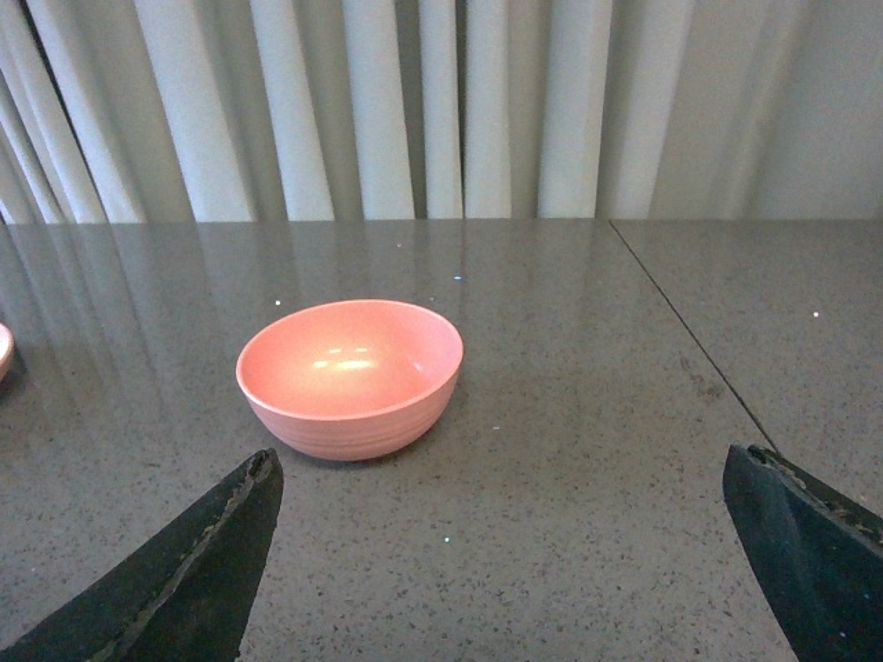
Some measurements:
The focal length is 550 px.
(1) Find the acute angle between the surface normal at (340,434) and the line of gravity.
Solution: 72°
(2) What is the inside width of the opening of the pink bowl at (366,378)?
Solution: 5in
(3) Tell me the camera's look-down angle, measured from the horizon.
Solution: 29°
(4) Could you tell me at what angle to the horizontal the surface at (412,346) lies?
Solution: 76°
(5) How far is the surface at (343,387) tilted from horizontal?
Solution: 15°
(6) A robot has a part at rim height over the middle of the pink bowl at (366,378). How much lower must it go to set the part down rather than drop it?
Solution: 2in
